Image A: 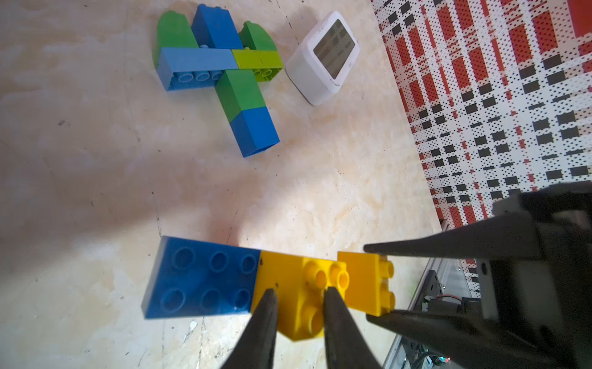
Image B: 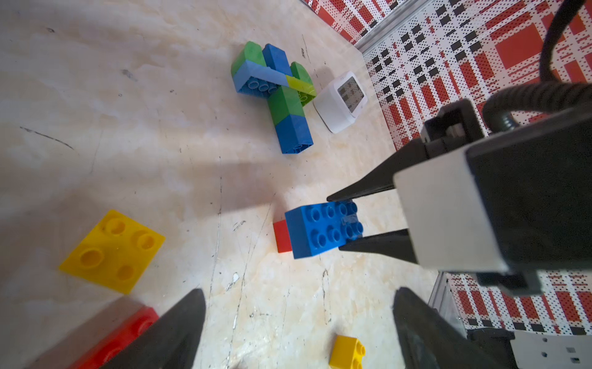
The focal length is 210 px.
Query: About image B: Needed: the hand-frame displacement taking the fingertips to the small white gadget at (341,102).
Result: Roughly 7.2 cm right, 4.2 cm up and 31.1 cm forward.
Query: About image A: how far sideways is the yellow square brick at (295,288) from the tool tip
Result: Something like 0.2 cm left.
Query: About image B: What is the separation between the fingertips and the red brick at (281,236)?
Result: roughly 13.4 cm
